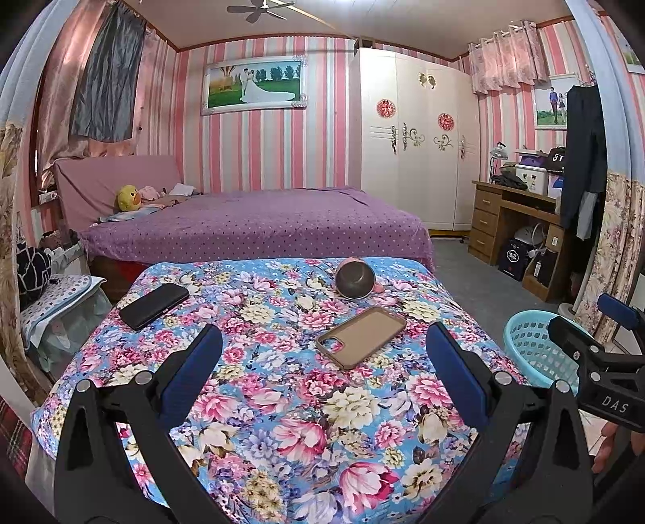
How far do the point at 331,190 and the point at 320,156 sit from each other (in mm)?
699

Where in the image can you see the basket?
(532, 347)

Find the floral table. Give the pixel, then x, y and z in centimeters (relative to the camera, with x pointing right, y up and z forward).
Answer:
(282, 423), at (-4.3, -18.1, 22.3)

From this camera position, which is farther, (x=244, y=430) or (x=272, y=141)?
(x=272, y=141)

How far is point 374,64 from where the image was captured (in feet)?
6.71

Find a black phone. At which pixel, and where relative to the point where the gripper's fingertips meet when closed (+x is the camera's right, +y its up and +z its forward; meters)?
[153,304], offset (-0.329, -0.060, 0.270)

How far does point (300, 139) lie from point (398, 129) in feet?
3.92

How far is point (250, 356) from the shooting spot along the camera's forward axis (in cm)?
32.7

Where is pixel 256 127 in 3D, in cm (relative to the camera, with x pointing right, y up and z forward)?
(-80.0, 159.0, 270.0)

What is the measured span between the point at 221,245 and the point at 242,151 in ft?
7.02

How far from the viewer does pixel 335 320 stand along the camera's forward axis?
417 mm

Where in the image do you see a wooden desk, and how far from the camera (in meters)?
(508, 218), 1.771 meters

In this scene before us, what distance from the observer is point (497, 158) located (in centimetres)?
206.0

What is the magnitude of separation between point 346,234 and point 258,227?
0.41m

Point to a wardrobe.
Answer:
(419, 141)

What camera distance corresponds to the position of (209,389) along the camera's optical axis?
260 mm

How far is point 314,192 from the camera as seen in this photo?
2322 millimetres

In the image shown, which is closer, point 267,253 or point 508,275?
point 267,253

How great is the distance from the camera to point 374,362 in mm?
319

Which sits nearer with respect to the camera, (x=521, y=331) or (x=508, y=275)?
(x=521, y=331)

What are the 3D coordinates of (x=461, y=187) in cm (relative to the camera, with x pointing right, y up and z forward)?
(167.6, 83.4, 258.1)

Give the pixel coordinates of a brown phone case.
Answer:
(361, 337)

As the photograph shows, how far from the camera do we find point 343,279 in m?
0.50
